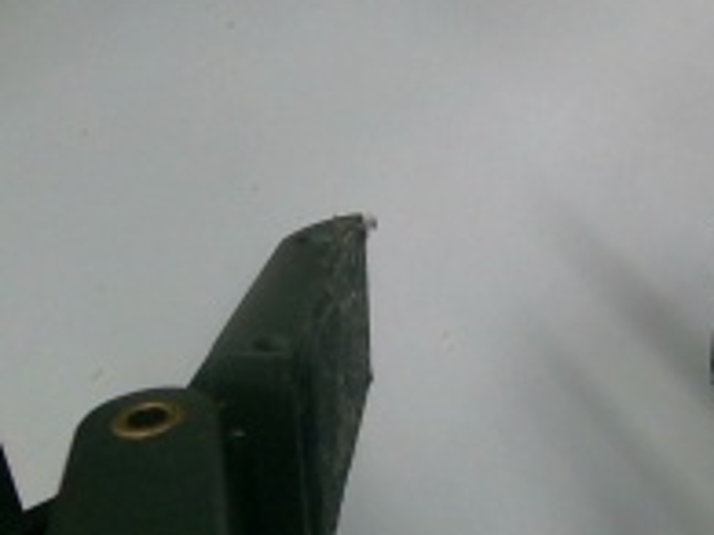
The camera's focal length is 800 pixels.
Tell which is farther away: point (708, 210) or point (573, 86). Point (573, 86) is further.
Relative to the camera, is point (573, 141) farther off than point (653, 305)? Return a boolean. true
Find the depth of point (507, 229). Approximately 18.1 cm.
Looking at this photo, what's the depth of point (496, 225)? Approximately 18.3 cm.
Guess how far point (82, 397) is from the lens. About 20.3 cm.
